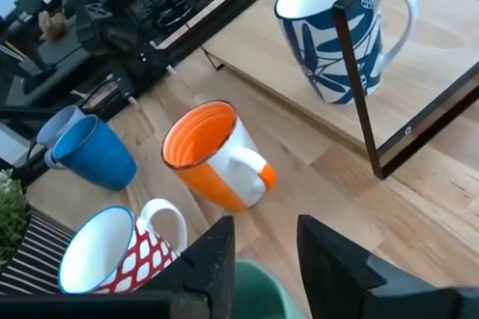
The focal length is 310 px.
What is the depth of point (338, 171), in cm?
32.9
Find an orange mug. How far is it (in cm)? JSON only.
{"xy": [213, 155], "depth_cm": 27.5}
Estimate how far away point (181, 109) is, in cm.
56.6
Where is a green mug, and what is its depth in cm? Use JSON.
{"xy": [257, 309], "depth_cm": 25.5}
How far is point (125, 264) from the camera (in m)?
0.25
